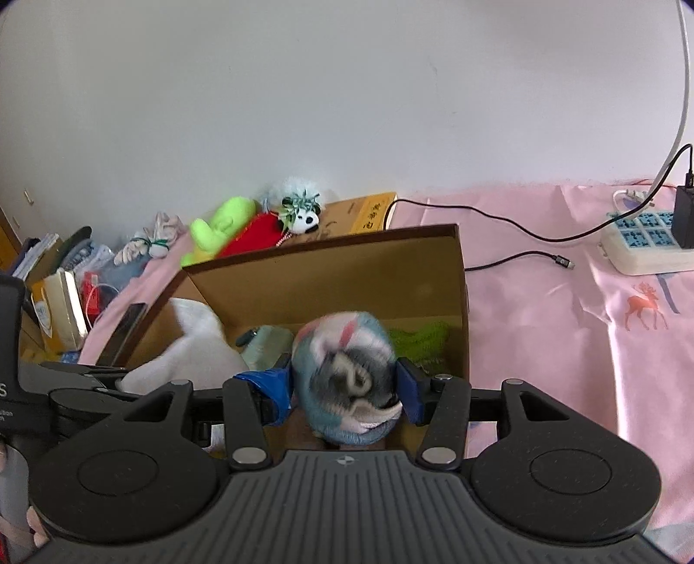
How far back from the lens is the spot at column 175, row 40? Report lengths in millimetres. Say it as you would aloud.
four hundred thirty-seven millimetres
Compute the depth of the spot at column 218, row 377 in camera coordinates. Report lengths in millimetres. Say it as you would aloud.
two hundred eight millimetres
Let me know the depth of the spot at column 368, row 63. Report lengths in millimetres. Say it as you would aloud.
four hundred eighteen millimetres
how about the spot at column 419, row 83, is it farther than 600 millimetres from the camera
no
